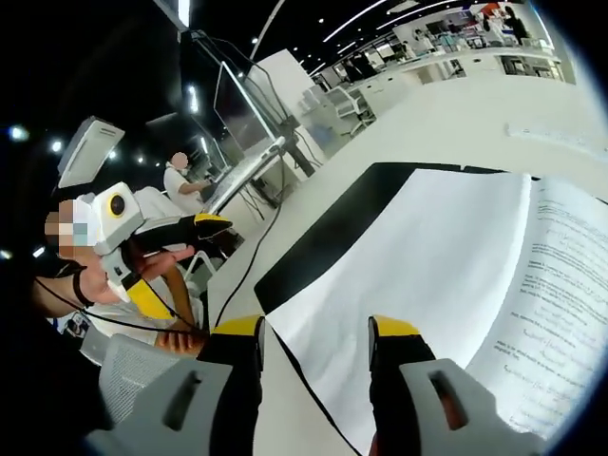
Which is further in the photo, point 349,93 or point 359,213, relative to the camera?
point 349,93

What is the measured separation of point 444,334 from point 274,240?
13.07 inches

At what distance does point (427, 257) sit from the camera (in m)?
0.164

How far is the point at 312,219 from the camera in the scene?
35.5 cm

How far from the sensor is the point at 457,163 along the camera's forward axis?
22.0 centimetres

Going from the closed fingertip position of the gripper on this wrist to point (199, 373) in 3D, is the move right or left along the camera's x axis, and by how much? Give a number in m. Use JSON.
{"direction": "left", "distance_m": 0.043}

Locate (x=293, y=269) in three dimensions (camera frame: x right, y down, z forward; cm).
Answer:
(-2.7, 5.3, 28.5)

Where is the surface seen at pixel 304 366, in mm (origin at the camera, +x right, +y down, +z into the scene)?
(-7, 125, 158)

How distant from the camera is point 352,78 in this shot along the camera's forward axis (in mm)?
3421

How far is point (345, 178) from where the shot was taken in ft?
1.301

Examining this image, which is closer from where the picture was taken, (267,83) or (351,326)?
(351,326)

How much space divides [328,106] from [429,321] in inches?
142.20

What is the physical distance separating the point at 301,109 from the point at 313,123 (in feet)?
1.394

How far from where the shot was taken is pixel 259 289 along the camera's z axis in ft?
0.980

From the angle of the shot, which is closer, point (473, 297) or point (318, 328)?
point (473, 297)

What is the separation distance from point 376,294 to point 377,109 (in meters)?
2.825

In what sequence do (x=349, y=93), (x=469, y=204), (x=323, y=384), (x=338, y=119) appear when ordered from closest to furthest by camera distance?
(x=323, y=384) < (x=469, y=204) < (x=349, y=93) < (x=338, y=119)

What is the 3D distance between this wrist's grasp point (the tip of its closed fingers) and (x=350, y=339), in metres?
0.052

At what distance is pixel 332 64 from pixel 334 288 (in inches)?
213.87

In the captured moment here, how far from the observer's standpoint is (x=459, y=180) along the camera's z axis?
0.196 metres

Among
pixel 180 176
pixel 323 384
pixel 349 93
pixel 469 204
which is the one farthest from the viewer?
pixel 349 93

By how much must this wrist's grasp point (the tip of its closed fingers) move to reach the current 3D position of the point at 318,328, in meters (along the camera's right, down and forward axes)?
(0.003, 0.034, 0.059)

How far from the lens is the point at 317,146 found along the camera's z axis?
1.897 metres

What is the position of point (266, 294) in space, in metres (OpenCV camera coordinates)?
(-0.066, 0.091, 0.280)

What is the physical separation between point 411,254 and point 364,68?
4795mm

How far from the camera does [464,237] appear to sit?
147 mm

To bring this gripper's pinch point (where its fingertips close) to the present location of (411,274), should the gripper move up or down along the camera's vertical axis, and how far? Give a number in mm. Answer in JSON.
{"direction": "up", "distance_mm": 24}
